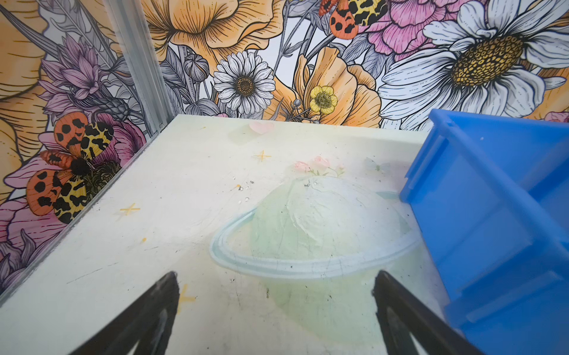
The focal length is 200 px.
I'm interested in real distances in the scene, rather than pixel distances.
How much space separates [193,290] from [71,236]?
0.517 feet

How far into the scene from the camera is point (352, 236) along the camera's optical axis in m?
0.235

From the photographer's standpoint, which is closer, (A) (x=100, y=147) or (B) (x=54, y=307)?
(B) (x=54, y=307)

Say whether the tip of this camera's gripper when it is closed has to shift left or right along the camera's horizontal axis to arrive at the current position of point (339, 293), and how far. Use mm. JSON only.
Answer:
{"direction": "right", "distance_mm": 59}

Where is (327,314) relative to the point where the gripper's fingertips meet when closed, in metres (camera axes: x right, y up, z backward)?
(0.045, -0.068, -0.083)

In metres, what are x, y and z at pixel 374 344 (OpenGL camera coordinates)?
(0.079, -0.132, -0.163)

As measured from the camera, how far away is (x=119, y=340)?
61mm

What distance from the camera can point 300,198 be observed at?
0.275 m

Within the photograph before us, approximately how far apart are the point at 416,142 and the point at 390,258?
27.4 centimetres

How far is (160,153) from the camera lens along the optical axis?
33.7 centimetres

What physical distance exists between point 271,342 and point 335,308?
6.2 centimetres

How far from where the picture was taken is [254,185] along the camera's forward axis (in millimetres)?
292

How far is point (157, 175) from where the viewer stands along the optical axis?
11.75 inches

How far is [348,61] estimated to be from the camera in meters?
0.380

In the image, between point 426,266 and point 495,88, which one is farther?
point 495,88

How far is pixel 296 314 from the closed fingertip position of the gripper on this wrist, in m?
0.107

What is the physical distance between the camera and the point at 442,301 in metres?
0.187

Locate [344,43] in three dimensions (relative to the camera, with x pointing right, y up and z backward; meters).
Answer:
(0.121, 0.218, -0.364)

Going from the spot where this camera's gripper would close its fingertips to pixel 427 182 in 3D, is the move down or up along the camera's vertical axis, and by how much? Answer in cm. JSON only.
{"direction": "up", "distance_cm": 3.9}

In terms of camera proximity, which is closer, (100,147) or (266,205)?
(266,205)

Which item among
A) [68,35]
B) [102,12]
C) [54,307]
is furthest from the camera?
[102,12]

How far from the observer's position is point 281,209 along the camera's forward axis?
259 mm

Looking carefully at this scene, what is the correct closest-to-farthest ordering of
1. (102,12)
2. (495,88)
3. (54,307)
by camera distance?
(54,307), (102,12), (495,88)

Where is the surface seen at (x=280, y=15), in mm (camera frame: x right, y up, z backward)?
(4, 254, -346)

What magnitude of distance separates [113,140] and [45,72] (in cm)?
12.7

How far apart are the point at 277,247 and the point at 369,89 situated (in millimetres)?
354
